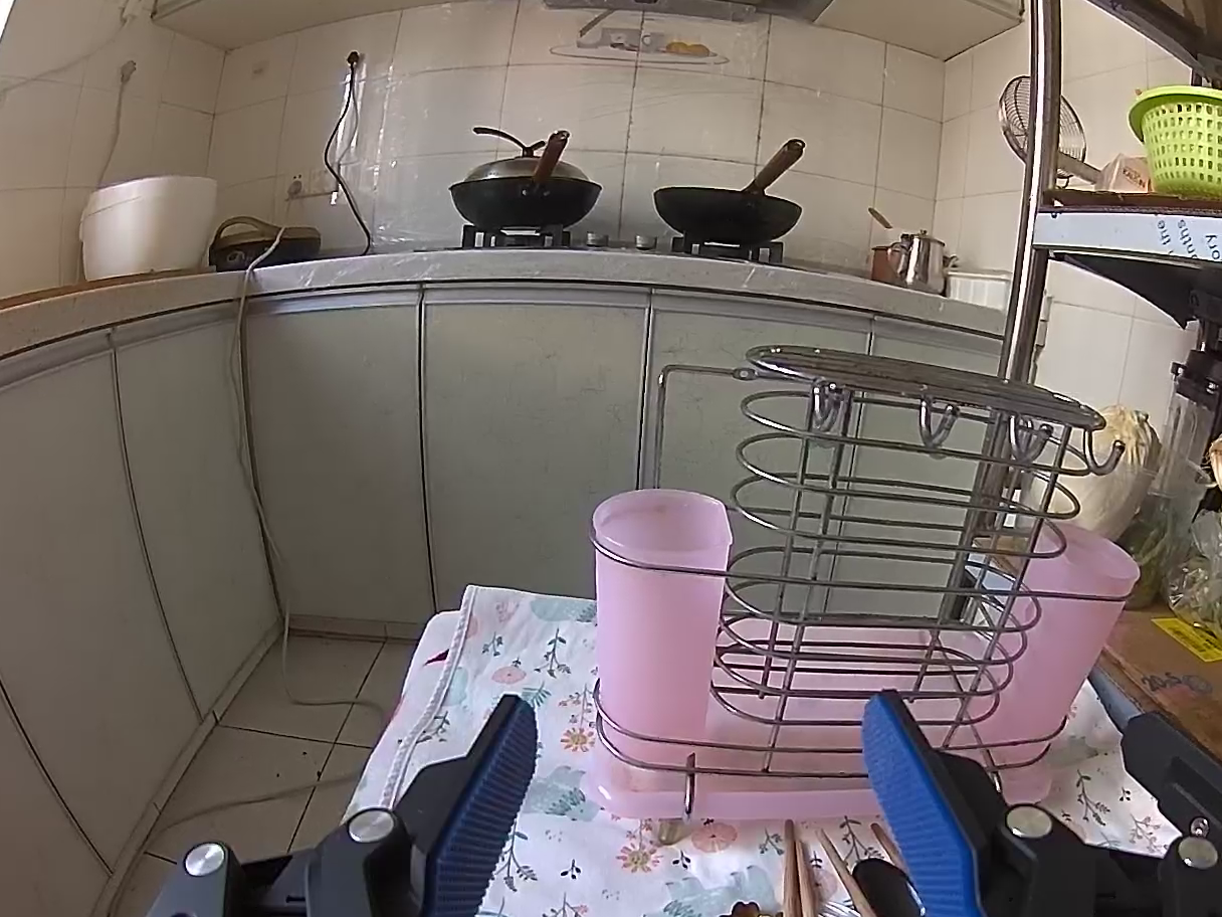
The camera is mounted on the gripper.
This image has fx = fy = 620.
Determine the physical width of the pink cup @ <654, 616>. It measures about 5.3 cm.
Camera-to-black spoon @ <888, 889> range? 26.2 cm from the camera.
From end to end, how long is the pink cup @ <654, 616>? Probably 13.3 cm.
